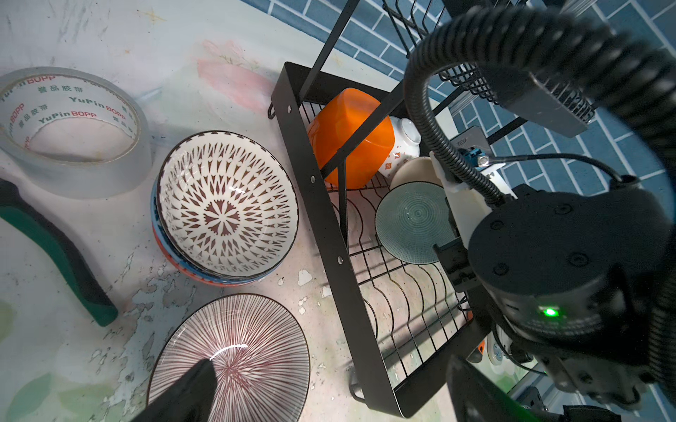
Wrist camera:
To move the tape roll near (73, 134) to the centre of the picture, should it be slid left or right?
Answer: right
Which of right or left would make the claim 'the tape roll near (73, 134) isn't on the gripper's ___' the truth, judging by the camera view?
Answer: right
